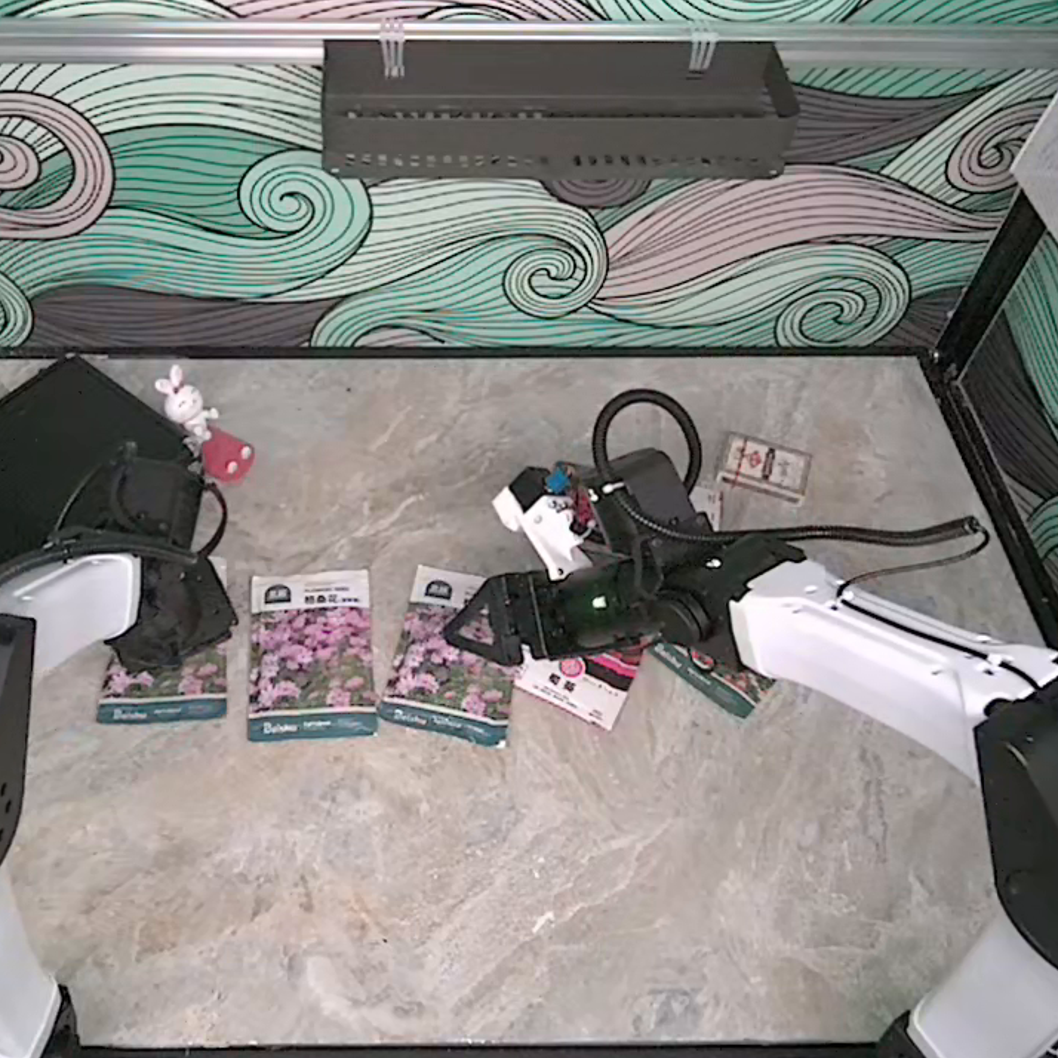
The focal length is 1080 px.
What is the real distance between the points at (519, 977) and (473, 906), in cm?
6.1
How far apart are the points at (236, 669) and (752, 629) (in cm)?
50.8
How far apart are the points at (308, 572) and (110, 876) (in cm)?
32.3
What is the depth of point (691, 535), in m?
0.722
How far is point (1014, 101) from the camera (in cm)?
103.6
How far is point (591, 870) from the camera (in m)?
0.862
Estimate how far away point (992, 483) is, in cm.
118.2
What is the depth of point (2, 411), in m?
1.095
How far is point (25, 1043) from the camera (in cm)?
62.9
